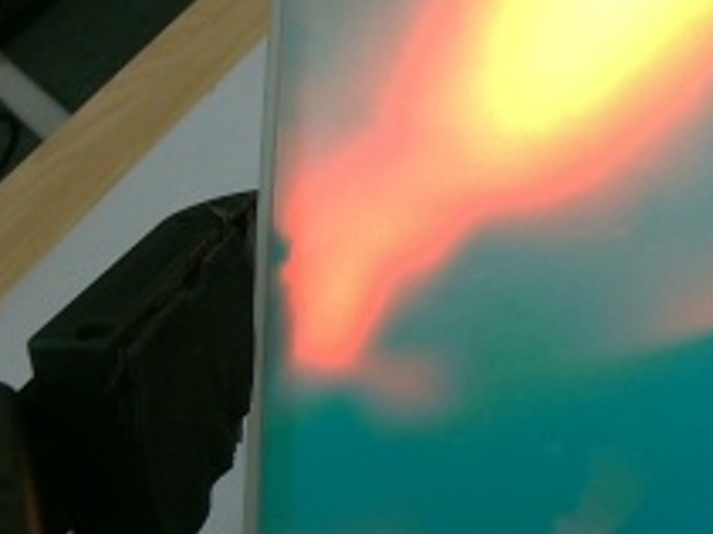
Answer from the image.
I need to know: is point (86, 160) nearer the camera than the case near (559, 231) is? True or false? false
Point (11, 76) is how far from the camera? 160.2 centimeters
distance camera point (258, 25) 42.4 centimeters
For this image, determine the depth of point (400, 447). 8.2 centimeters
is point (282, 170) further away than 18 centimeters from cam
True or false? false
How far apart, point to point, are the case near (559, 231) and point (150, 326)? 4.2 centimeters
